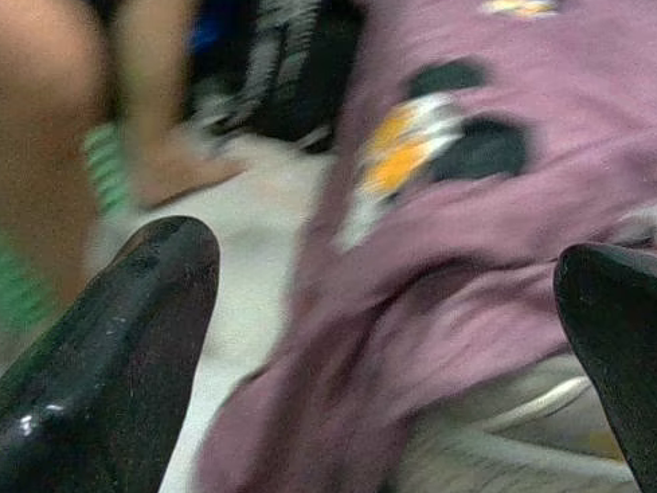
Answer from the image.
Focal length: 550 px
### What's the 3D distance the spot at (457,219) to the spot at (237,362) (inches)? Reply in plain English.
The 3D distance between the spot at (457,219) and the spot at (237,362) comes to 22.3 inches.

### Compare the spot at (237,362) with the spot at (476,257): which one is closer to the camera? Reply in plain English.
Looking at the spot at (237,362) and the spot at (476,257), the camera sits closer to the spot at (476,257).

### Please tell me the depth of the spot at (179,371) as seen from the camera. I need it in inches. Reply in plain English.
Seen from the camera, the spot at (179,371) lies at a depth of 3.4 inches.

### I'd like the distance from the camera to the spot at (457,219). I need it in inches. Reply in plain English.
In camera coordinates, the spot at (457,219) has a depth of 13.7 inches.

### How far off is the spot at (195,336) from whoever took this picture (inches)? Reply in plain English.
From the lens, the spot at (195,336) is about 3.7 inches away.

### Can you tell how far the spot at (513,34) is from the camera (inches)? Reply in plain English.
Relative to the camera, the spot at (513,34) sits at a depth of 26.3 inches.

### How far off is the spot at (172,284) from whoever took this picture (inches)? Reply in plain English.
The estimated depth of the spot at (172,284) from the camera is 3.1 inches.

